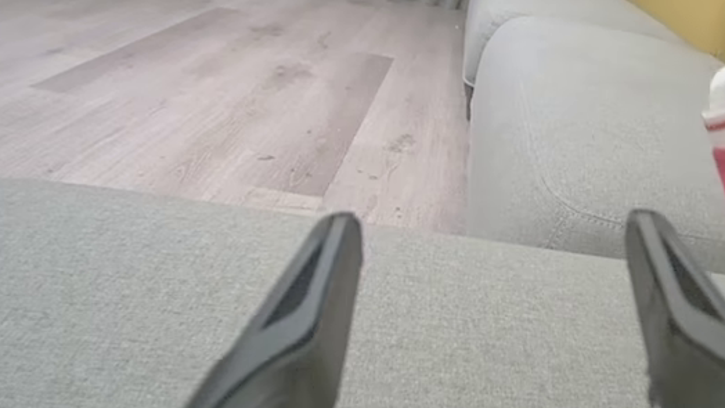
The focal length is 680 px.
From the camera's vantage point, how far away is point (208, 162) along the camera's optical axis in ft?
4.547

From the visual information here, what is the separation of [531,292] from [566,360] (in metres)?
0.065

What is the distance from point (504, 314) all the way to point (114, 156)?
45.01 inches

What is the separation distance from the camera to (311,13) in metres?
2.820

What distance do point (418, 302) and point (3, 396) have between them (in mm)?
180

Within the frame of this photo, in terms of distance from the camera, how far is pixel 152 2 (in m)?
2.553

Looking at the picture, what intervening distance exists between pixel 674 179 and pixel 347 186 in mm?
805

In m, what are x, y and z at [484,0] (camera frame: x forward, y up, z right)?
(1.975, 0.608, 0.364)

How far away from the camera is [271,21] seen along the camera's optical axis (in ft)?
8.421

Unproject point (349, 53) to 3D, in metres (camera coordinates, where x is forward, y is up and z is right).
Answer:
(2.321, 0.510, -0.039)

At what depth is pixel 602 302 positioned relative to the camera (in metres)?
0.374

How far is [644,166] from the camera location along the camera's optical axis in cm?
66.2

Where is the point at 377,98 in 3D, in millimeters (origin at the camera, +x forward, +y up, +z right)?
(1907, 293, 45)

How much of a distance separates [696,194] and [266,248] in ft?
1.459

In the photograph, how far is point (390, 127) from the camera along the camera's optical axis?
1711 mm

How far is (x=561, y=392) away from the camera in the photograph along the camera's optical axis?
294 mm

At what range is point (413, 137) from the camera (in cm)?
167.2
